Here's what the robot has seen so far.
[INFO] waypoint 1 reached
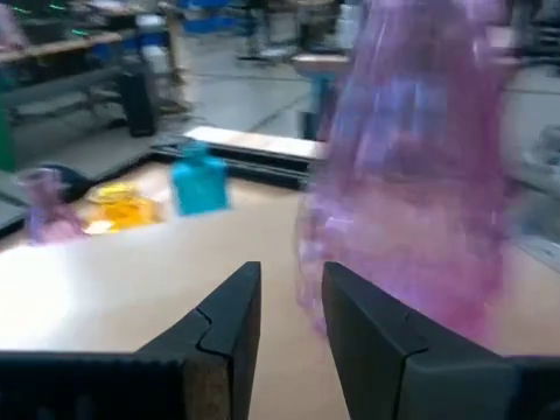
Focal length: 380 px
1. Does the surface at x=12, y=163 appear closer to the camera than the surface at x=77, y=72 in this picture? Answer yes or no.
yes
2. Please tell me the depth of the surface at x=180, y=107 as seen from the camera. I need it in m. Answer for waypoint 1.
4.07
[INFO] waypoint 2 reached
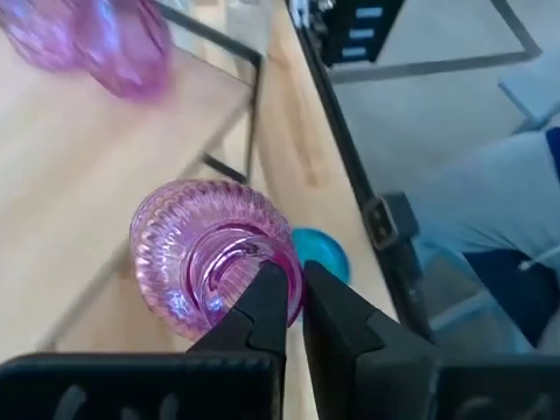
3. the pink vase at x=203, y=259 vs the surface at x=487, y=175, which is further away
surface at x=487, y=175
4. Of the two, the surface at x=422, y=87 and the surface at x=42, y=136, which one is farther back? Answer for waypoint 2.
surface at x=422, y=87
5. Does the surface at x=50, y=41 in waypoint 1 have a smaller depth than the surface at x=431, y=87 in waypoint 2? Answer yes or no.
no
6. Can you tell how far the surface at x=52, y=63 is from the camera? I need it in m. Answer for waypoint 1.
3.17
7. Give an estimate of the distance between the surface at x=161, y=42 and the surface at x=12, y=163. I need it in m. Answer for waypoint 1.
2.39
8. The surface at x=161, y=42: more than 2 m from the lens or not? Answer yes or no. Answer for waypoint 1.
yes
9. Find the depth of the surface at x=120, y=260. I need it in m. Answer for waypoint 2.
0.22
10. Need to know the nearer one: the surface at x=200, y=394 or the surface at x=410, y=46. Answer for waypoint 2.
surface at x=200, y=394
